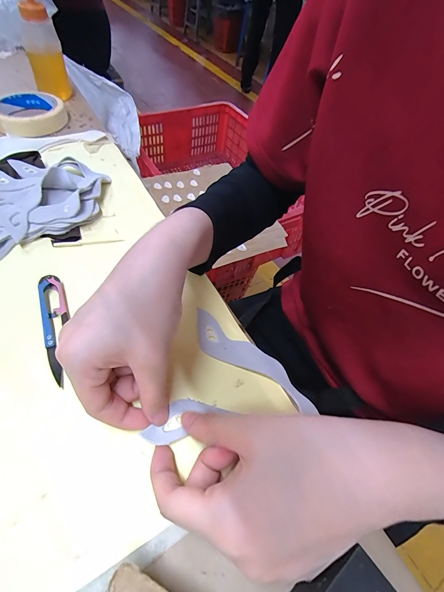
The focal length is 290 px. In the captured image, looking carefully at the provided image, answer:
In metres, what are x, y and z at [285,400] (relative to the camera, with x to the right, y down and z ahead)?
(0.048, 0.080, 0.227)

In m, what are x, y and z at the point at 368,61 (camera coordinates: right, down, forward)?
(0.095, -0.153, 0.190)

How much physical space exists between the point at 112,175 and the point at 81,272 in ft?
0.465

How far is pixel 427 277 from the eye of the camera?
0.219 meters

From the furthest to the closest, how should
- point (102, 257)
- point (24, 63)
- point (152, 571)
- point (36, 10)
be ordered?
point (24, 63)
point (36, 10)
point (102, 257)
point (152, 571)

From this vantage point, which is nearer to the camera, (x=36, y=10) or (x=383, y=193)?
(x=383, y=193)

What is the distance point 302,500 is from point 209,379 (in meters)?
0.109

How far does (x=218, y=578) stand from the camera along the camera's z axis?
0.545ft

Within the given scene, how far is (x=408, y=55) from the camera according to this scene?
0.591 feet

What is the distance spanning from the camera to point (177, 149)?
1040 mm

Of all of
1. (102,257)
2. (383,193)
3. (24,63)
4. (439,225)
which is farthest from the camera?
(24,63)

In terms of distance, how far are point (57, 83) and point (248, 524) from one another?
61.7 centimetres

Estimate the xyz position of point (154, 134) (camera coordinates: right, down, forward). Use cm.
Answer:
(-22.9, -54.3, 95.4)

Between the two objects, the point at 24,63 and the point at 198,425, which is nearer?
the point at 198,425

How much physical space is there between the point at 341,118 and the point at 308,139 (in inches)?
2.51

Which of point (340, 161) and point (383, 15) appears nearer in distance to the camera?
point (383, 15)

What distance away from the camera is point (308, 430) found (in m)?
0.157

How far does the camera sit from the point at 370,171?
22.5cm

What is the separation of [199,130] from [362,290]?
0.980m

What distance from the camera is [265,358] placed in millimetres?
245

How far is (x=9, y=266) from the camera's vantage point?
266 millimetres

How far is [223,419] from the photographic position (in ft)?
0.603

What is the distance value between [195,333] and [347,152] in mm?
189
